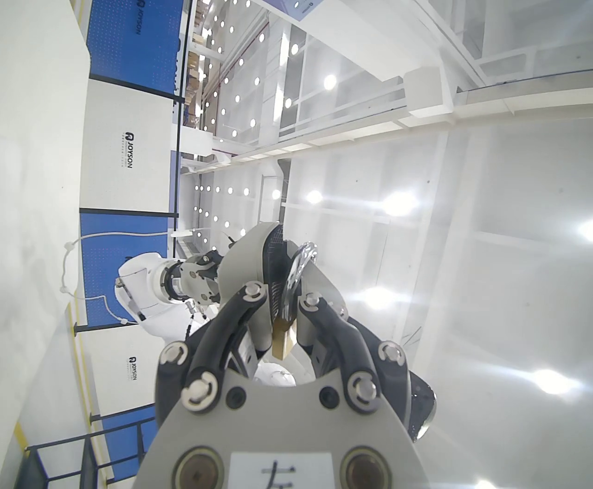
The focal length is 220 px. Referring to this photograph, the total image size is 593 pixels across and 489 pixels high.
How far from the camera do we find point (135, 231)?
2593mm

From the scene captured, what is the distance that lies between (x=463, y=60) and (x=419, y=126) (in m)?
2.042

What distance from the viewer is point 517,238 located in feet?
13.598

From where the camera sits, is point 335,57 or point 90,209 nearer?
point 90,209

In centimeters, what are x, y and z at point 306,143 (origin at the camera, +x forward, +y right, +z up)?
(748.4, 32.4, 342.8)

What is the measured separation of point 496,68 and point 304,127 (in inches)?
222.26

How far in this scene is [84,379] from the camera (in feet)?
9.048

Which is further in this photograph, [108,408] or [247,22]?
[247,22]

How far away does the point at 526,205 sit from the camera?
398.2 centimetres

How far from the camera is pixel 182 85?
2474 millimetres

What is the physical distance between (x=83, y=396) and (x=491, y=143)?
326.94 inches

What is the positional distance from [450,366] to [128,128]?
7499mm

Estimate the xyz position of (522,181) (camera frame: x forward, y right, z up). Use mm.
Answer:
(4001, 4241, 1173)

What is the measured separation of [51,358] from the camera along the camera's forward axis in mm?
1817

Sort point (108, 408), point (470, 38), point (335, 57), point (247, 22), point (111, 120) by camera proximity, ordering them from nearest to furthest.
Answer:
1. point (111, 120)
2. point (108, 408)
3. point (470, 38)
4. point (335, 57)
5. point (247, 22)

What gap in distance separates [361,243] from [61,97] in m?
7.205

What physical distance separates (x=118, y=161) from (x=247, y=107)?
952.6 centimetres

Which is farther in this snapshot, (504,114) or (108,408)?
(504,114)

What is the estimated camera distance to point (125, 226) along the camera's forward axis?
8.293ft

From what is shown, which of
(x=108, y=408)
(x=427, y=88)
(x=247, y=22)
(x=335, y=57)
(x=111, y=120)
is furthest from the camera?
(x=247, y=22)

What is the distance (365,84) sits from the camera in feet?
21.037

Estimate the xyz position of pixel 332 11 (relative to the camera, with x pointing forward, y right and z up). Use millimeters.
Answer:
(2702, 475, 3037)

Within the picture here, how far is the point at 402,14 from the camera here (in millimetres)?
2885
